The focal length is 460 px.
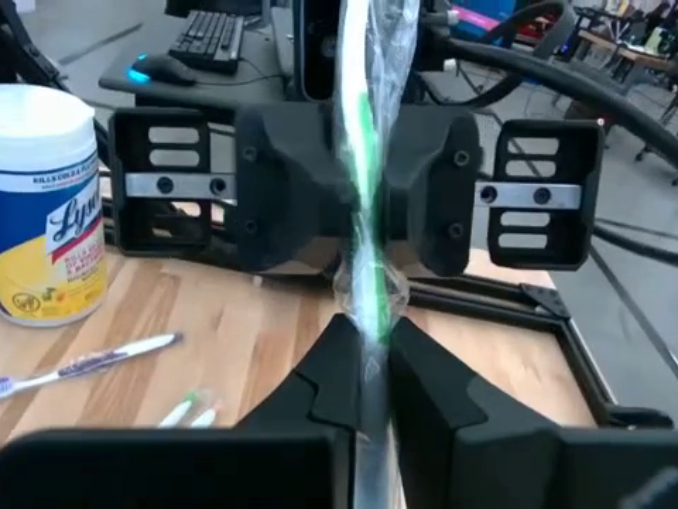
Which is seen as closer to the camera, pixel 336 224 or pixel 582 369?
pixel 336 224

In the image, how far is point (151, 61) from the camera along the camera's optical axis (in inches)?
33.64

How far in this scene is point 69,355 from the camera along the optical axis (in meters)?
0.43

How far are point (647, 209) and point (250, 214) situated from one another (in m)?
4.13

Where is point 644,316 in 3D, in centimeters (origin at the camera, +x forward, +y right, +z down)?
(240.2, 158.6, 31.9)

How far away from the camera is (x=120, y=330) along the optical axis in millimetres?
474

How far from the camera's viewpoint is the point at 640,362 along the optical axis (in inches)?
82.11

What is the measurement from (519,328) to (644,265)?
9.055 feet

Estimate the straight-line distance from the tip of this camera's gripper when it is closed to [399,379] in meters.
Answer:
0.03

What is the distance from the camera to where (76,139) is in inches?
14.67

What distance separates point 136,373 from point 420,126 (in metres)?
0.40

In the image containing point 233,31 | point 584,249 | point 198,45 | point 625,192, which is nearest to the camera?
point 584,249

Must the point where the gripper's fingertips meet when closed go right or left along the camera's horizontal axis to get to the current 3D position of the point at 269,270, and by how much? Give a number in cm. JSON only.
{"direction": "left", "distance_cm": 3.2}

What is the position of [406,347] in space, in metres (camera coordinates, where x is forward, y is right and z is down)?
(0.085, 0.012, 0.017)

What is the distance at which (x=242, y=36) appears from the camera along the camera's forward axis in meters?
1.17

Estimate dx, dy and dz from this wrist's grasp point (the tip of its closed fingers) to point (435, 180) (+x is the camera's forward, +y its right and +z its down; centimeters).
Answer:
(5.1, 2.6, -4.5)

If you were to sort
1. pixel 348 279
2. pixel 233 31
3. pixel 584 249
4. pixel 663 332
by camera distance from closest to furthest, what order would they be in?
pixel 348 279
pixel 584 249
pixel 233 31
pixel 663 332

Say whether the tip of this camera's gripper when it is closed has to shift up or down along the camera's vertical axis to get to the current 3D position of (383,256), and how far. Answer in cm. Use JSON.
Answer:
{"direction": "up", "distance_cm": 1.8}

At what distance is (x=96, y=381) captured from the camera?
42.1 centimetres

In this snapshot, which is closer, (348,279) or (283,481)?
(283,481)

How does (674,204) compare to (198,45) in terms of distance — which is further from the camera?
(674,204)

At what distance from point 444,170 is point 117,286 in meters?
0.47

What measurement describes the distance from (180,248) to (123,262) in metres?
0.42

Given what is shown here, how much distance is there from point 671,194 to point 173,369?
4586 millimetres

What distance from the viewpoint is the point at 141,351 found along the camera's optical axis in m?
0.45

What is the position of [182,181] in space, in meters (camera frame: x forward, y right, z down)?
(0.172, -0.059, -0.028)

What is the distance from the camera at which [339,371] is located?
0.08 metres
